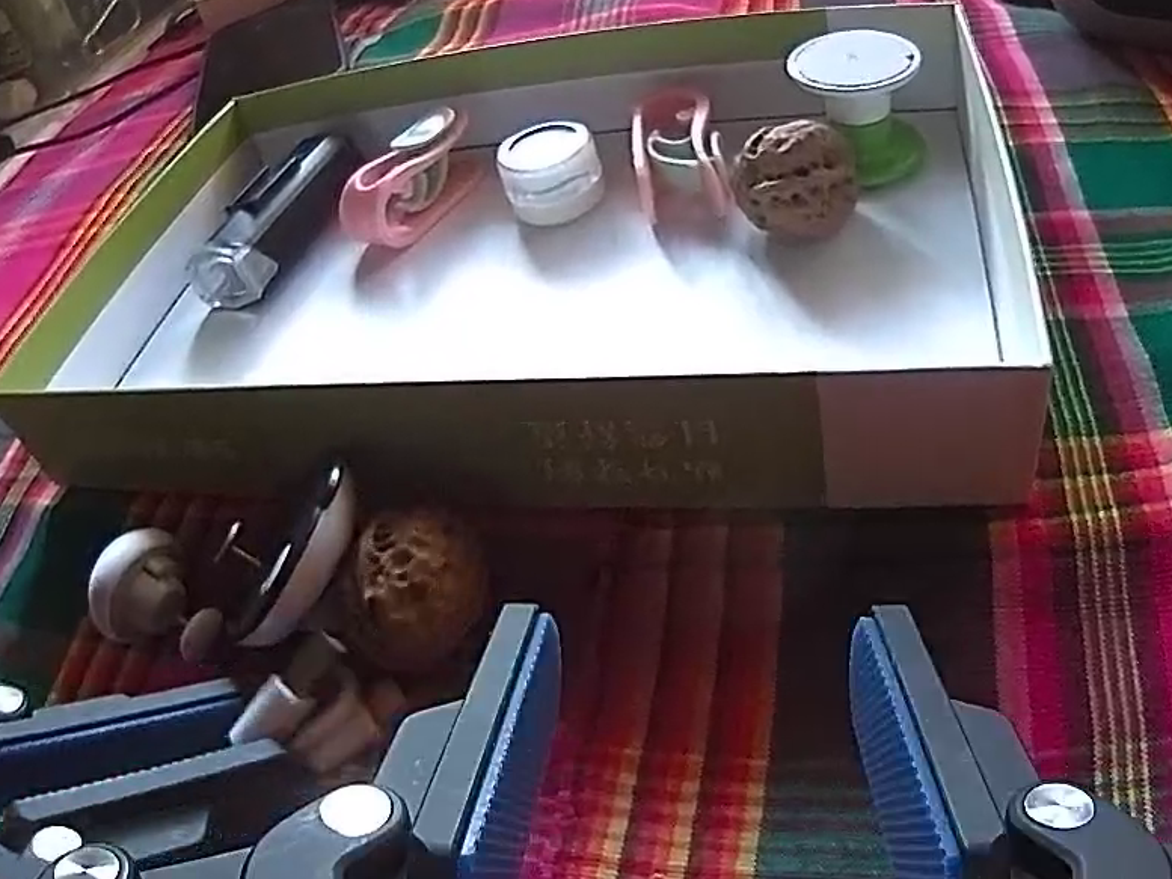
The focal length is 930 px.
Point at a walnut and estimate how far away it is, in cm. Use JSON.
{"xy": [791, 178], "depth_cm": 20.7}
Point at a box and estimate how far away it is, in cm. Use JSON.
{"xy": [497, 389], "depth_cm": 15.4}
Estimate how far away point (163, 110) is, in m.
0.397
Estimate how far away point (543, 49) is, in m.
0.260
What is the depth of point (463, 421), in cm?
16.1
